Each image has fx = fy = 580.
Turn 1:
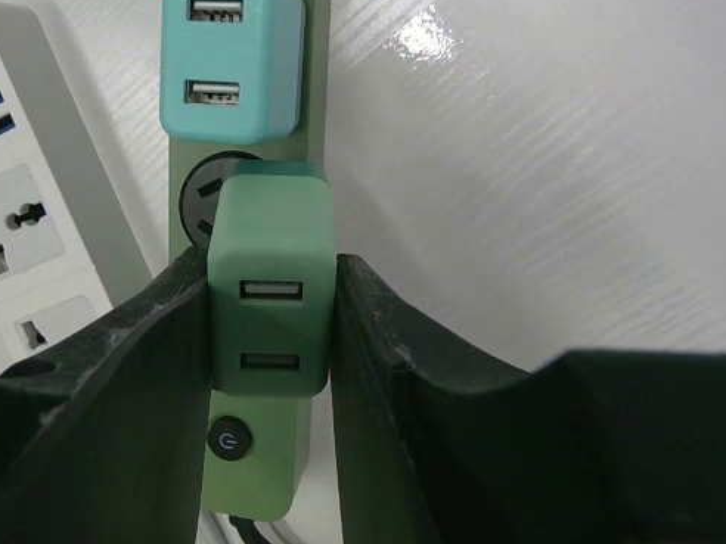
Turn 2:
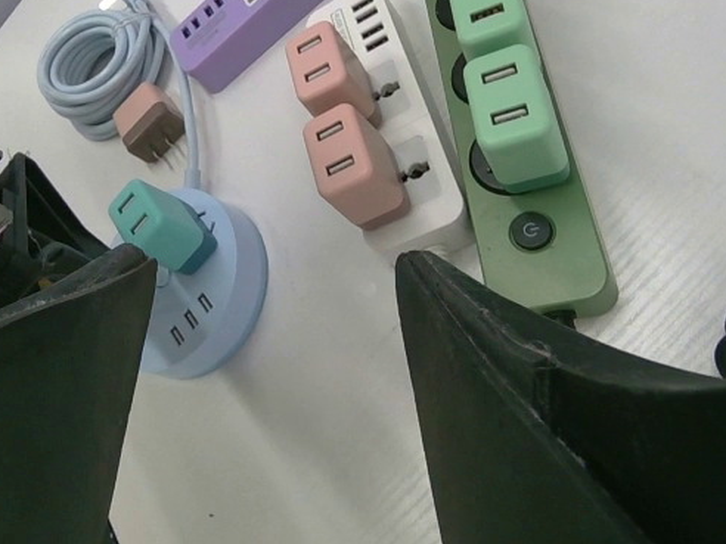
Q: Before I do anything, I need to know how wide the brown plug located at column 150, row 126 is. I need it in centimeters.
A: 4.6cm.
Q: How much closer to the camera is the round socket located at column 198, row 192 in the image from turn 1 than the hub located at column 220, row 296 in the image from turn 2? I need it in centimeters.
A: 12.1cm.
